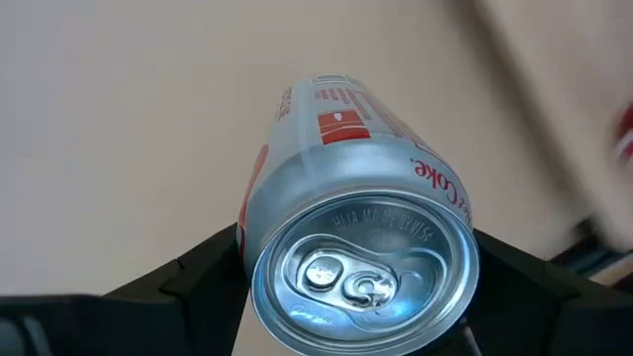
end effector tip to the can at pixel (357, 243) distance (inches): 1.4
